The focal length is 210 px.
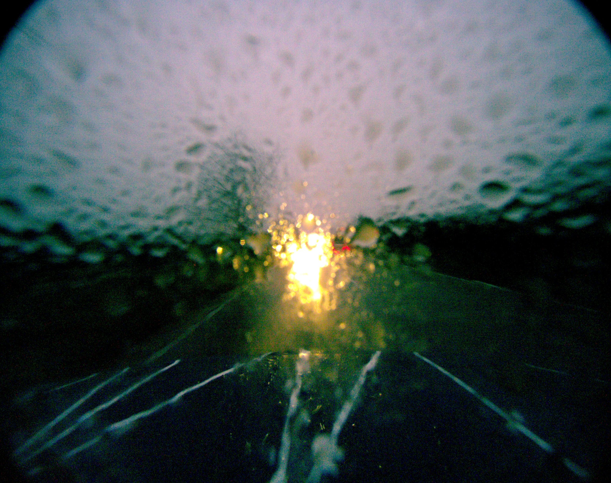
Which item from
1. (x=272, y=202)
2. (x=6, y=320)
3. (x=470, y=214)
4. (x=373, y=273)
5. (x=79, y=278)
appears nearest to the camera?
(x=6, y=320)

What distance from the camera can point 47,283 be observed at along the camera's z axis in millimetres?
14885

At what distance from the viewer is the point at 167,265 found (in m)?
9.42

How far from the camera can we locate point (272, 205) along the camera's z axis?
30.4m

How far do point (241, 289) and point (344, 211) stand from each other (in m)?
6.51

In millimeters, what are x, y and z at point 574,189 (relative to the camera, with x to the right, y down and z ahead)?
(10781, -2185, 8641)

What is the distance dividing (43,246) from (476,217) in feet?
99.8

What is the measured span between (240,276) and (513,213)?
14.6m

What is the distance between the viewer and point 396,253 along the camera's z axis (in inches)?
850

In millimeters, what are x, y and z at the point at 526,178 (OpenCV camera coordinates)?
(12704, -3785, 12435)

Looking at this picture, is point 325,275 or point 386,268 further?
point 386,268

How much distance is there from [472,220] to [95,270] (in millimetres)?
34139

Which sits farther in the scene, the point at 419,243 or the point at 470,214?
the point at 419,243

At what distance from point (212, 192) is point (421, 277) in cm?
1173

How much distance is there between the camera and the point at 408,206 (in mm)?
2377

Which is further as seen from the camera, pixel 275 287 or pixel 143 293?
pixel 143 293

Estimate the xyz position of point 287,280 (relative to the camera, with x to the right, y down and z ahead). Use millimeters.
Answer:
(-861, 1622, 9637)

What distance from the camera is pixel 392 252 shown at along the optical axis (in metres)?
23.0

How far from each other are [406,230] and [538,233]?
13.1 m

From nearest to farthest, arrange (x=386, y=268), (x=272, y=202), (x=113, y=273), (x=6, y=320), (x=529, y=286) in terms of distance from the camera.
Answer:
1. (x=6, y=320)
2. (x=529, y=286)
3. (x=386, y=268)
4. (x=113, y=273)
5. (x=272, y=202)

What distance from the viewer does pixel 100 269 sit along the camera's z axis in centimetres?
2244

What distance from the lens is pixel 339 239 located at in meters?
70.8

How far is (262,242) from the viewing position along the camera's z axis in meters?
30.7
